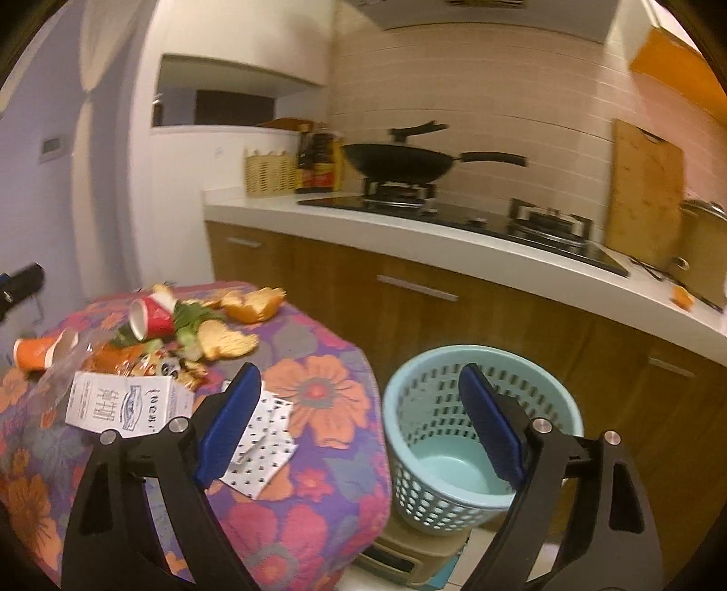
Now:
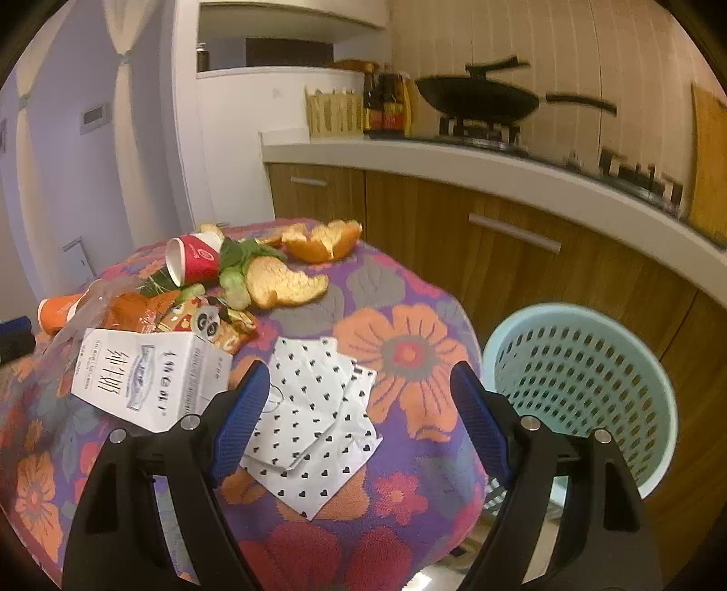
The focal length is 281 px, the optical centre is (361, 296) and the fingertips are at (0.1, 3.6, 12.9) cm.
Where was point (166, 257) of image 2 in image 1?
[130, 314]
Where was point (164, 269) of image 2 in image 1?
[128, 324]
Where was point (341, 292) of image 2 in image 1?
[269, 347]
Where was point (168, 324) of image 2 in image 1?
[138, 371]
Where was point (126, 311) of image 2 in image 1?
[104, 359]
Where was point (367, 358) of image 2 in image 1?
[287, 394]
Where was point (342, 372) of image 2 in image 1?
[268, 402]
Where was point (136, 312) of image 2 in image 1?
[111, 360]
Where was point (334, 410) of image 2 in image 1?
[264, 427]
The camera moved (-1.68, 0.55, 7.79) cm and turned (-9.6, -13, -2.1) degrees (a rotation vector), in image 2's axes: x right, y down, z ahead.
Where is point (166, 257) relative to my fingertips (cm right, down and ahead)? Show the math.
Same point in image 1: (130, 314)
Lens distortion: too large to triangulate
Depth by eye ≈ 24.8 cm
Right of the camera ≈ -21.1 cm
Down from the camera ≈ -4.2 cm
Offset = (right, down, depth) - fingertips = (-21.1, -4.2, 24.8) - (0.1, 3.6, 12.9) = (-21.2, -7.8, 11.9) cm
Would closing now pinch that exact spot? no
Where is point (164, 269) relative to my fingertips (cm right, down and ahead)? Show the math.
Same point in image 1: (128, 324)
Lens distortion: too large to triangulate
Depth by eye ≈ 25.5 cm
Right of the camera ≈ -21.9 cm
Down from the camera ≈ -3.0 cm
Offset = (right, down, depth) - fingertips = (-21.9, -3.0, 25.5) - (0.1, 3.6, 12.9) = (-22.0, -6.6, 12.6) cm
Would closing now pinch that exact spot? no
